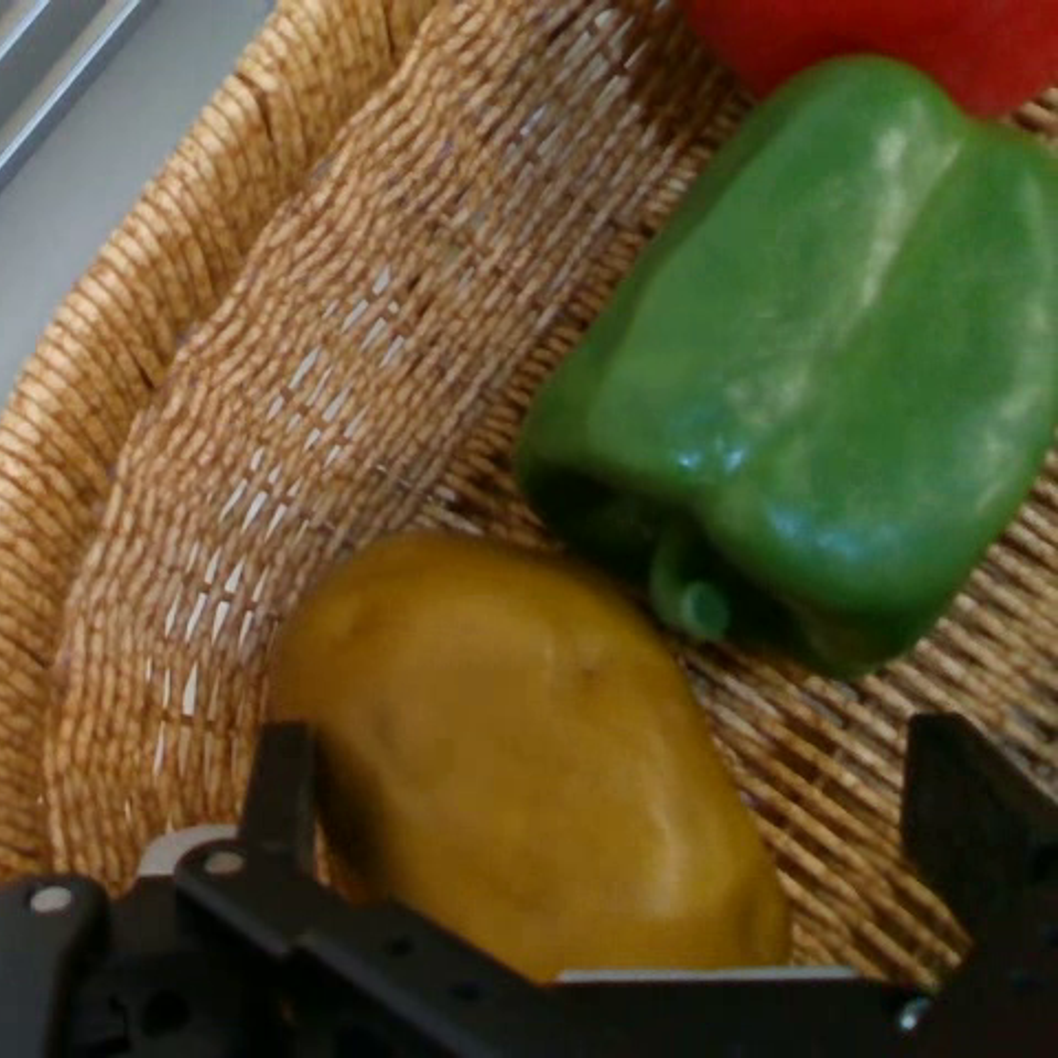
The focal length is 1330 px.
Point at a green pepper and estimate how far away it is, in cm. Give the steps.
Position in the image: (816, 375)
Opposite edges: (658, 611), (1018, 132)
Size in the image = sqrt((1018 - 658)^2 + (611 - 132)^2) = 599 px
Physical size ≈ 8.3 cm
Distance = focal length * physical size / size in the image = 1330 * 8.3 / 599 = 18.4 cm
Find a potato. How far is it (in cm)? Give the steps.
Position in the image: (530, 752)
Opposite edges: (329, 843), (702, 708)
Size in the image = sqrt((702 - 329)^2 + (843 - 708)^2) = 397 px
Physical size ≈ 5.6 cm
Distance = focal length * physical size / size in the image = 1330 * 5.6 / 397 = 18.8 cm
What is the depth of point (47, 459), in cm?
19.6
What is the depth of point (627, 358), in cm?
18.6
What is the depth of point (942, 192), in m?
0.18
